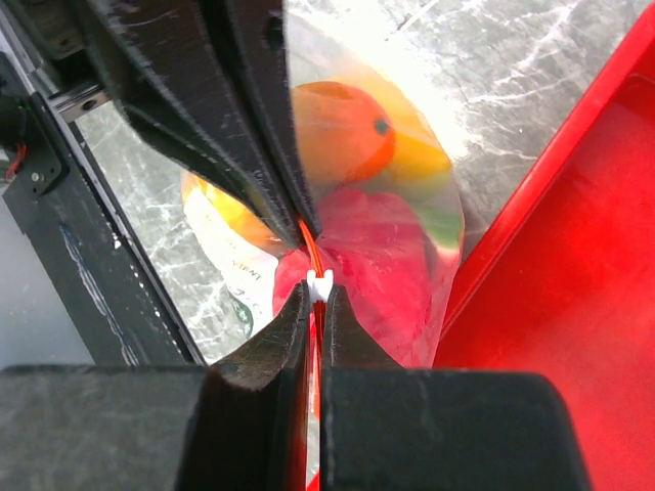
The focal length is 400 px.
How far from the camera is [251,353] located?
0.273ft

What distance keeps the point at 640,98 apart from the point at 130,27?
34.3 cm

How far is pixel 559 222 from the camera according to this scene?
311 millimetres

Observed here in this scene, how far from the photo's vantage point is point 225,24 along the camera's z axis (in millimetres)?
102

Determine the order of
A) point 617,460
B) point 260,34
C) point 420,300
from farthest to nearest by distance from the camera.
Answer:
point 617,460
point 420,300
point 260,34

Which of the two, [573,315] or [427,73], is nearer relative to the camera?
[573,315]

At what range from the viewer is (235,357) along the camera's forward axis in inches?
3.20

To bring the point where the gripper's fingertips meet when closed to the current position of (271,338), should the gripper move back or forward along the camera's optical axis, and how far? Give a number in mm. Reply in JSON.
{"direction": "back", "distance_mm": 57}

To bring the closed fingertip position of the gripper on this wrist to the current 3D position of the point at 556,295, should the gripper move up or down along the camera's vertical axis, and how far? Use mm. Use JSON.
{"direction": "down", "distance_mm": 22}

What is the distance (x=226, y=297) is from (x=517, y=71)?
340mm

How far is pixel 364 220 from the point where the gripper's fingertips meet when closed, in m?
0.050

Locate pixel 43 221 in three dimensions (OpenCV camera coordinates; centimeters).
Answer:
(-36.8, -2.8, 50.2)

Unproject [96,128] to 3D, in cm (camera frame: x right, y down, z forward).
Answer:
(-28.3, -13.7, 47.3)

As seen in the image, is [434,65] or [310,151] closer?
[310,151]

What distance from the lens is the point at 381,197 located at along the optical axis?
198 mm

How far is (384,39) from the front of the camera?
35.5 cm

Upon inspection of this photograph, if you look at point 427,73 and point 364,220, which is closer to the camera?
point 364,220

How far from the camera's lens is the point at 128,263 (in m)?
0.462

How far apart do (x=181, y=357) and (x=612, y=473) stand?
40.9 centimetres

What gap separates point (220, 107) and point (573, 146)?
0.733ft

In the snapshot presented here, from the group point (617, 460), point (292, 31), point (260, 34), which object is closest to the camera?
point (260, 34)

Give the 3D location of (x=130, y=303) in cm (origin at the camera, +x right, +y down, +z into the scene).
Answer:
(-23.7, 6.9, 46.2)

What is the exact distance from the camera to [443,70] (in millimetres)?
339

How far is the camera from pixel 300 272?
0.552ft

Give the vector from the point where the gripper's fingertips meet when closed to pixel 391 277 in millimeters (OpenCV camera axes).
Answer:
(29, -4, 23)

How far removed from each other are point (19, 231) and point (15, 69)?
209 millimetres
